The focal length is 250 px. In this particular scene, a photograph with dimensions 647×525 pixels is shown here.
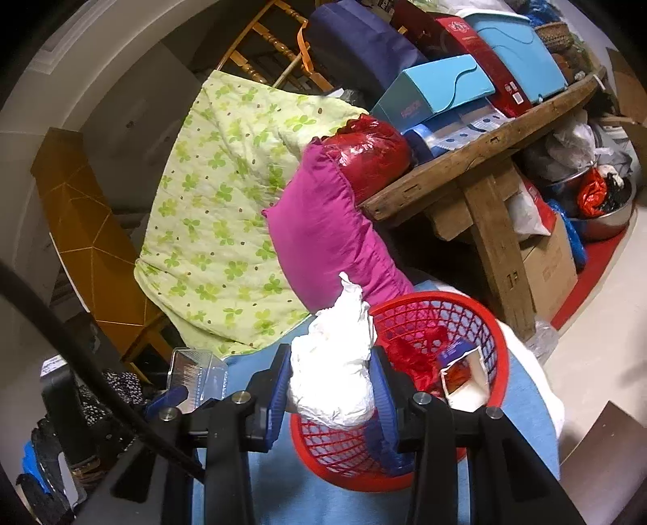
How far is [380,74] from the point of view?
42.4cm

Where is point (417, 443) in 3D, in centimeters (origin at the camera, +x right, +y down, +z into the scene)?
(2.8, 4.9, 6.2)

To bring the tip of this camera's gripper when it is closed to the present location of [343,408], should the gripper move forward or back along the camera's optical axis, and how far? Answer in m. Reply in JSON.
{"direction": "back", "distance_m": 0.033}

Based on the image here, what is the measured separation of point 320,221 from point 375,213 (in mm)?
94

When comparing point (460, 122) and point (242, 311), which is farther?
point (242, 311)

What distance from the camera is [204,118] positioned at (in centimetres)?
100.2

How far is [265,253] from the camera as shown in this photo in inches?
45.09

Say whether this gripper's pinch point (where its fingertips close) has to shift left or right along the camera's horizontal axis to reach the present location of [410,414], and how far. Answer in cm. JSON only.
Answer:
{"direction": "right", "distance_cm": 2.6}

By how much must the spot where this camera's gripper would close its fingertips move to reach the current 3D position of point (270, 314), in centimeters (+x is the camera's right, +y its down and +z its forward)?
(-25.1, 9.6, 93.6)

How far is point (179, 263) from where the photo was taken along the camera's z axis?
116.4cm

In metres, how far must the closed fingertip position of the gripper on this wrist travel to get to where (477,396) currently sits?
0.158

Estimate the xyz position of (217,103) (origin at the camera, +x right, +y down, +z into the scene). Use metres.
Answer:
(-0.550, -0.903, 0.905)

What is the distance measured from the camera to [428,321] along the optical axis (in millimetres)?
302

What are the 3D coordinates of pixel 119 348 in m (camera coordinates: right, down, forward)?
(-1.262, 0.385, 1.068)

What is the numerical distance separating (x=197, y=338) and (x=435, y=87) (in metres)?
1.469

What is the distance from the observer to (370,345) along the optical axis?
4.61 inches

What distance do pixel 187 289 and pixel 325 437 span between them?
3.932ft

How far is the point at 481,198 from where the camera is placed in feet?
1.334

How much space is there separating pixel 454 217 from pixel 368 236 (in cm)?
20.4

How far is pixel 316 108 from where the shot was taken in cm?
59.0

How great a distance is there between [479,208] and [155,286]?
147.2 cm

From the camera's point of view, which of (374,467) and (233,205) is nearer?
(374,467)

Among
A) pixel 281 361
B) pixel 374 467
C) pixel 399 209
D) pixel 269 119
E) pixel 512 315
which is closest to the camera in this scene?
pixel 281 361

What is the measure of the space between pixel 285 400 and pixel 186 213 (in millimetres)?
1323

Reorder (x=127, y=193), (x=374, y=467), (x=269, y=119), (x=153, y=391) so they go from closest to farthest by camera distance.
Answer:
(x=374, y=467) → (x=269, y=119) → (x=153, y=391) → (x=127, y=193)

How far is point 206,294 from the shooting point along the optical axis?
45.89 inches
